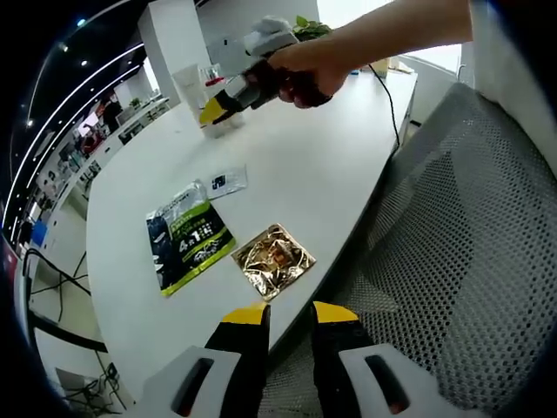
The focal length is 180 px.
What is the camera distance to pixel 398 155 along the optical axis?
0.751 feet

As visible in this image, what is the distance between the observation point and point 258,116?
1.294 feet

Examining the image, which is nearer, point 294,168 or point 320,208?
point 320,208

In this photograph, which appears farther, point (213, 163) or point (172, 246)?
point (213, 163)

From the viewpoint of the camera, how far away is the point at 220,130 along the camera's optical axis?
1.170ft

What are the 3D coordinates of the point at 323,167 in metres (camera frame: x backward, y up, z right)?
(-0.247, 0.074, 0.051)

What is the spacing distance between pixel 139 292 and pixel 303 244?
0.222 metres

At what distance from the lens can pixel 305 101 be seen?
209 mm

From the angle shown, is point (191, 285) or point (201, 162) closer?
point (191, 285)

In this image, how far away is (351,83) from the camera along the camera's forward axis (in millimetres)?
532

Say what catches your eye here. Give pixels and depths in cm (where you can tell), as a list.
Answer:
- table [286,165]: 25.9 cm
- grey mesh chair [461,252]

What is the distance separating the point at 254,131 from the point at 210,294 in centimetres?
31.3

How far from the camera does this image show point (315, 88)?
0.188 meters

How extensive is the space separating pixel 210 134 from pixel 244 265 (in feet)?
1.066

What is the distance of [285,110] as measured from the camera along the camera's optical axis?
39.6cm

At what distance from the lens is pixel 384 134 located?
11.26 inches

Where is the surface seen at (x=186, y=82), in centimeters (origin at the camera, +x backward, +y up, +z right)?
(-25.5, 28.4, -20.7)

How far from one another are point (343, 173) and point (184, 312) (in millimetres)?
257
